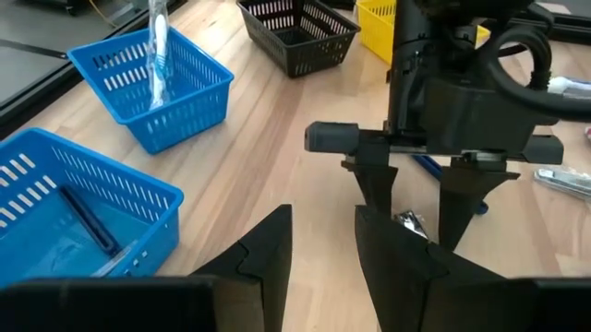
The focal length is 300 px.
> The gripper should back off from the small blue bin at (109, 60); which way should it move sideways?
Right.
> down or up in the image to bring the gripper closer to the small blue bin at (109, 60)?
Up.
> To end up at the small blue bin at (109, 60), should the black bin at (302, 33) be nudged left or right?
Left.
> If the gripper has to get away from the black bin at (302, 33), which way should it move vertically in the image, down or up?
Down.
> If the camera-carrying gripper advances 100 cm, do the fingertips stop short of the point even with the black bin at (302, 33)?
No.
